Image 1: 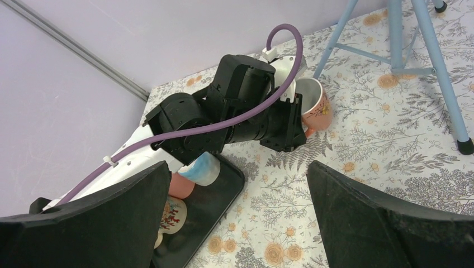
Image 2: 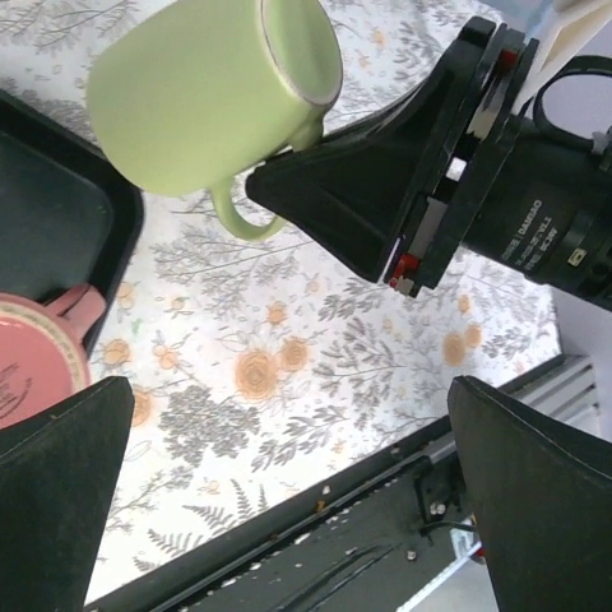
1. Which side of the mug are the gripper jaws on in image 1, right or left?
Left
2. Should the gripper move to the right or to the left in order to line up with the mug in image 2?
Left
